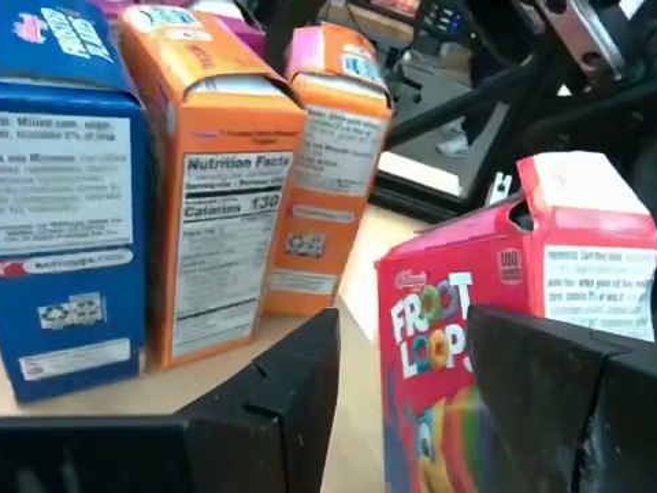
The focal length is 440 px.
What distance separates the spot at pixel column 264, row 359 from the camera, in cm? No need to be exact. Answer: Estimated at 8 cm.
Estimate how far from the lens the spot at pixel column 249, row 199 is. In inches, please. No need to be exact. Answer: Its depth is about 6 in.
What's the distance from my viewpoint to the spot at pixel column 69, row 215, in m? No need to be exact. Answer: 0.13 m.
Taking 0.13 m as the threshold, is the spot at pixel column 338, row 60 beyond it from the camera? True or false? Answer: true
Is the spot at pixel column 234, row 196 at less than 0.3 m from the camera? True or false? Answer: true
